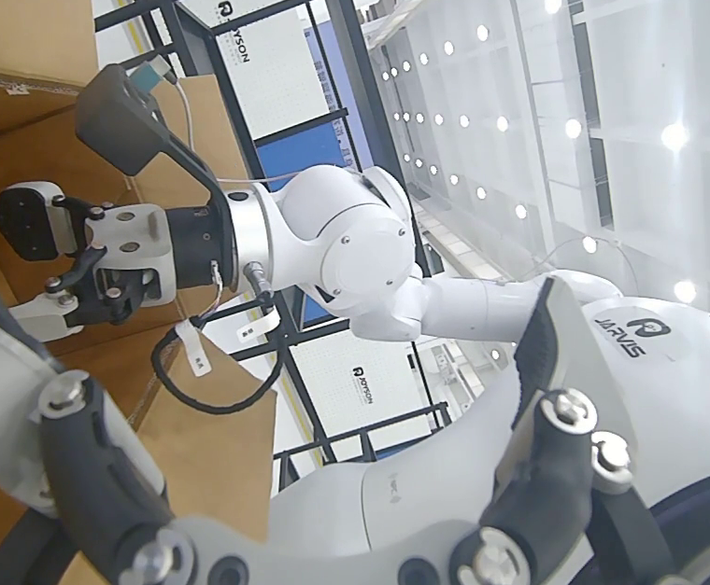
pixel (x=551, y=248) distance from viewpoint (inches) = 253.9
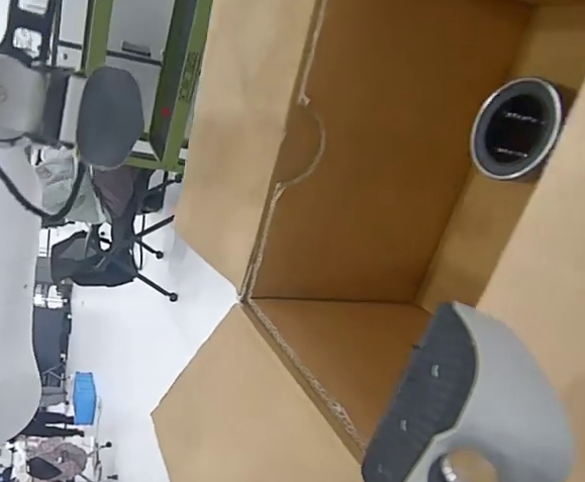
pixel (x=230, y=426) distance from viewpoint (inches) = 11.7
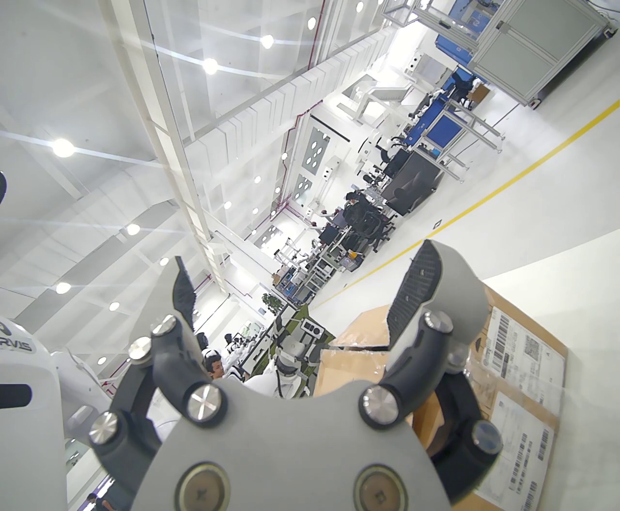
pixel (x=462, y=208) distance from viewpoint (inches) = 100.5
